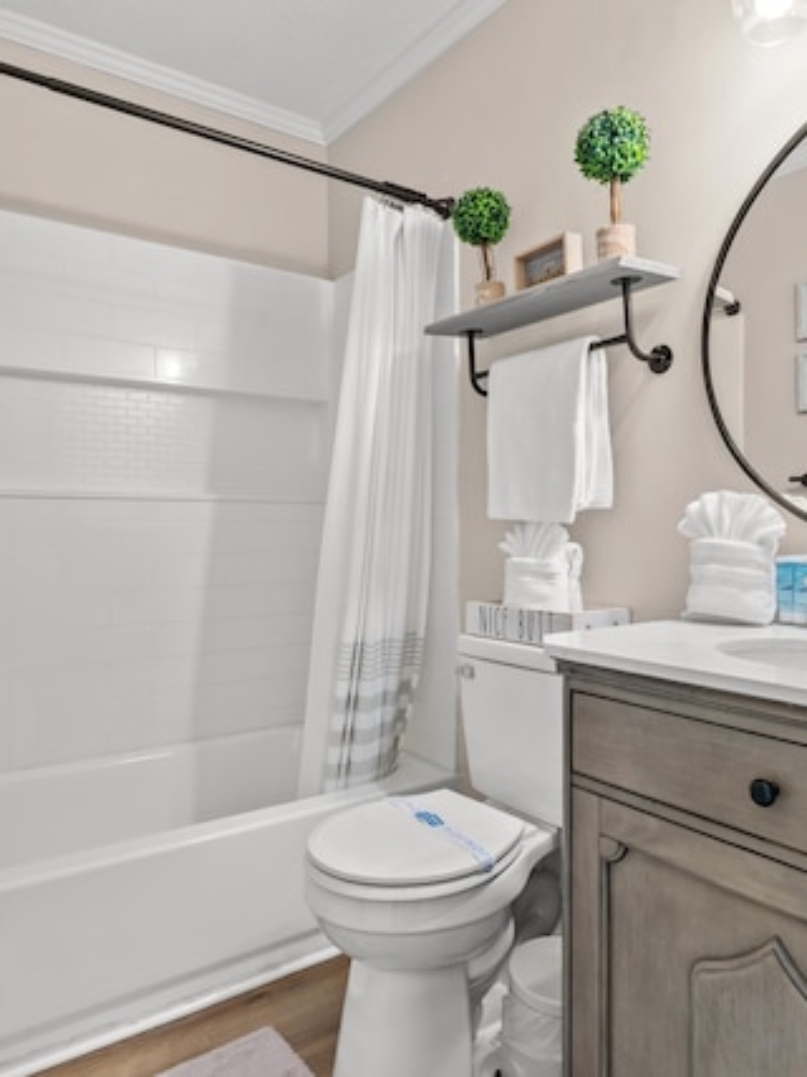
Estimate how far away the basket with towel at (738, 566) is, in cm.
141.2
